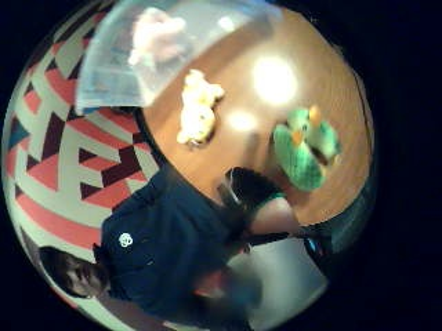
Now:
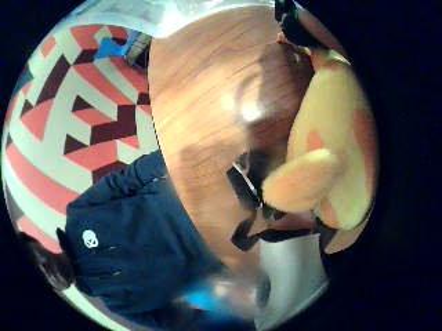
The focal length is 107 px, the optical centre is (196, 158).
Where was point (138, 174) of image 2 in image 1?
[155, 185]
